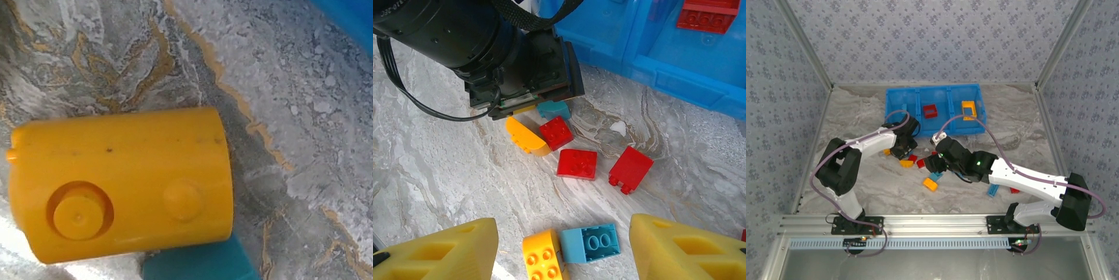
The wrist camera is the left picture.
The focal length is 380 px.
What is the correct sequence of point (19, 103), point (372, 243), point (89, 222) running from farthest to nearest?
point (372, 243) > point (19, 103) > point (89, 222)

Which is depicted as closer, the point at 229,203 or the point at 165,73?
the point at 229,203

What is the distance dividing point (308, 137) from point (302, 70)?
20 millimetres

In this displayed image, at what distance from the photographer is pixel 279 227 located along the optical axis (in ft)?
0.383

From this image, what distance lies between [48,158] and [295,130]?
0.224 feet

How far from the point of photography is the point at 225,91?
0.106 meters

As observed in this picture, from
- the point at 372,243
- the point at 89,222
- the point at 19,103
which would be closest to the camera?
the point at 89,222

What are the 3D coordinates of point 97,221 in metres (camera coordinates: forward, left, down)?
(0.077, 0.018, 0.016)

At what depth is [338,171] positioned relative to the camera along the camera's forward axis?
0.377ft

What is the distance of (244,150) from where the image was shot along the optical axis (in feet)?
0.362

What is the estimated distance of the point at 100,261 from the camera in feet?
0.369

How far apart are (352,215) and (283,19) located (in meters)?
0.066

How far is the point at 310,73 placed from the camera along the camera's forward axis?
10.7 cm

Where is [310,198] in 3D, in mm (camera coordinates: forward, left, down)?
(116, -39, 18)

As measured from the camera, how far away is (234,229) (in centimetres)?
11.5

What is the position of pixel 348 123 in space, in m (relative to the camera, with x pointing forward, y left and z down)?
(0.112, -0.049, -0.005)

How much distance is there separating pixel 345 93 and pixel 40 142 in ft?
0.274

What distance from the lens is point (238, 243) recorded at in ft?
0.316

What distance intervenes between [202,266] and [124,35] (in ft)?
0.203

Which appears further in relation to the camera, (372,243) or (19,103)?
(372,243)

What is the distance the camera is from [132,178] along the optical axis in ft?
0.259

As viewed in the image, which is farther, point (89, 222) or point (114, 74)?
point (114, 74)
